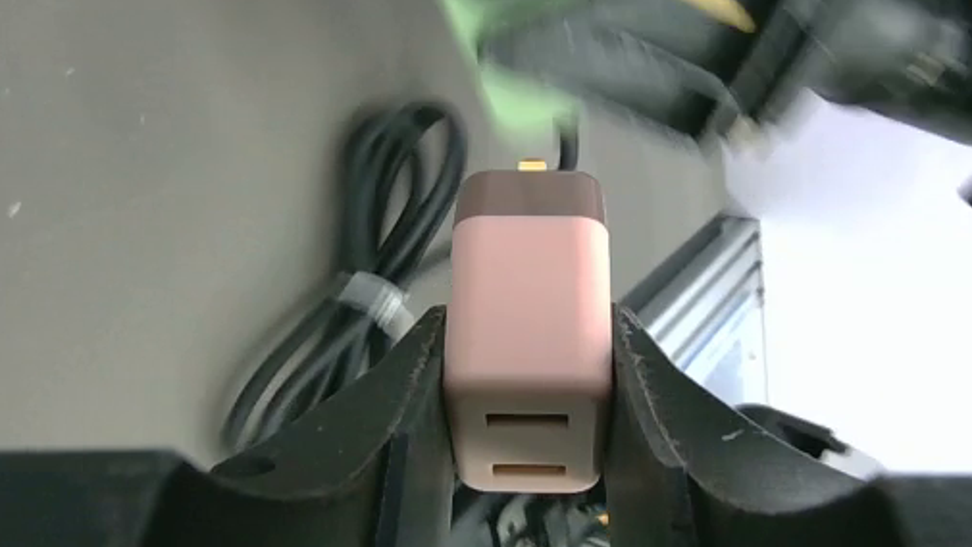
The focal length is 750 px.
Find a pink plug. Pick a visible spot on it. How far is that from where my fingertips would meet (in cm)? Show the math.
Where the fingertips would meet: pixel (528, 323), depth ≈ 14.9 cm
Pink plug: pixel (530, 322), depth ≈ 11.2 cm
Ahead = object depth - fingertip depth = 11.2 - 14.9 = -3.7 cm
Right of the fingertips ≈ 0.0 cm
Down from the fingertips ≈ -0.5 cm
Distance = sqrt(ahead^2 + right^2 + down^2) = sqrt((-3.7)^2 + 0.0^2 + (-0.5)^2) = 3.7 cm
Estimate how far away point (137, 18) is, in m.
0.248
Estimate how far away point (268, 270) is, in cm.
29.8
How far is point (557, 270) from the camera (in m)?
0.115
